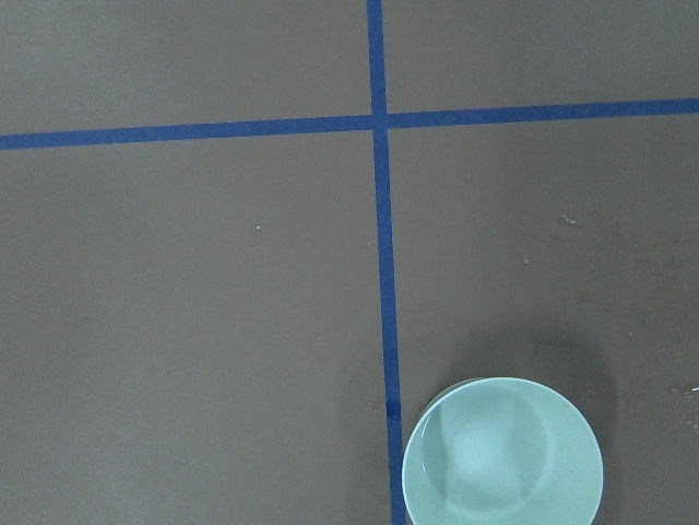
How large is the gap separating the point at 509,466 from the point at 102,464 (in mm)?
287

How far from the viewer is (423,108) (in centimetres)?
34.7

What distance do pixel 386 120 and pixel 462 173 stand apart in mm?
64

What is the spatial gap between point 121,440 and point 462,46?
363mm

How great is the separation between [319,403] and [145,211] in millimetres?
180

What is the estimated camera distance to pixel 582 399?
0.353 m

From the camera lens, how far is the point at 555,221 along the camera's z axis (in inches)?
13.71

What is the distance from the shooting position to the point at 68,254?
1.165 feet

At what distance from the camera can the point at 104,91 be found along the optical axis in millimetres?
350

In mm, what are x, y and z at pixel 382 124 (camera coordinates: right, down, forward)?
(23, -96, 348)

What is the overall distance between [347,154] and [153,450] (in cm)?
24.9

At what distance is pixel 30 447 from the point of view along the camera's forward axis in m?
0.361

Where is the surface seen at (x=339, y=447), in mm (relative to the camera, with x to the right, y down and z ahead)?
(-7, 129, 356)

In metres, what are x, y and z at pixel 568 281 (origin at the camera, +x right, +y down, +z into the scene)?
(0.151, 0.012, 0.350)

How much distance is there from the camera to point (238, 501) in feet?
1.178

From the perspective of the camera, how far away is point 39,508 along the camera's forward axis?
362 mm

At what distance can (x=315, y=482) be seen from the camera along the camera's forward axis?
0.358 meters

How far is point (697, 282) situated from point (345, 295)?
9.54 inches
